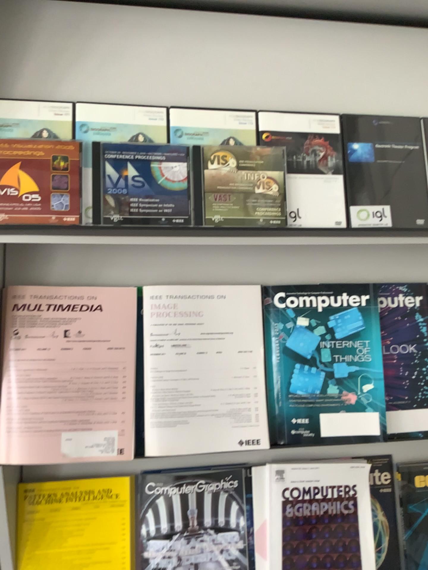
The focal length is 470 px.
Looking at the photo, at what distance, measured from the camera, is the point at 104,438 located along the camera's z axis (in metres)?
0.75

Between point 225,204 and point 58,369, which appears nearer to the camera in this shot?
point 225,204

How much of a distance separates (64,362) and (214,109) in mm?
466

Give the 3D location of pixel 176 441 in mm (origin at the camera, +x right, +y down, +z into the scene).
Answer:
(-60, 263, 768)

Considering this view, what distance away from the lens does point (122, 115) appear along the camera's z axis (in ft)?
2.32

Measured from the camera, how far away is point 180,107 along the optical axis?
0.73 meters

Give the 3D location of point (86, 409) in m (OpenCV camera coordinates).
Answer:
(-0.20, 0.21, 0.75)

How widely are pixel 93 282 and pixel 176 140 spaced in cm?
29

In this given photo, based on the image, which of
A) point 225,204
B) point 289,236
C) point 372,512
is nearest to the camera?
point 225,204

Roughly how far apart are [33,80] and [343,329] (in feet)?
2.11

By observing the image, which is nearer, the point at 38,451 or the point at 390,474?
the point at 38,451

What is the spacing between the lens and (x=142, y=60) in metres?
0.74

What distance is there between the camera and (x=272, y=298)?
84 centimetres

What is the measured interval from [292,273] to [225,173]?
0.84ft

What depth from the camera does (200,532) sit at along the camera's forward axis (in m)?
0.89

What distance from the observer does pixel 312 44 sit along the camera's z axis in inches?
30.9

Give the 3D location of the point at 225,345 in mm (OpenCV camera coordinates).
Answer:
(20, 113, 804)

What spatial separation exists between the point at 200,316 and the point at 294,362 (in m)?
0.18

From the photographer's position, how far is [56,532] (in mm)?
861

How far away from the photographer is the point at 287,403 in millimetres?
817

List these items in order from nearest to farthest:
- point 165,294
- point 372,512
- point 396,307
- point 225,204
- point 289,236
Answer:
point 225,204
point 289,236
point 165,294
point 396,307
point 372,512

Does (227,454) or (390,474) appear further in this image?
(390,474)

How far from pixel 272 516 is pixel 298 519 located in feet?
0.18
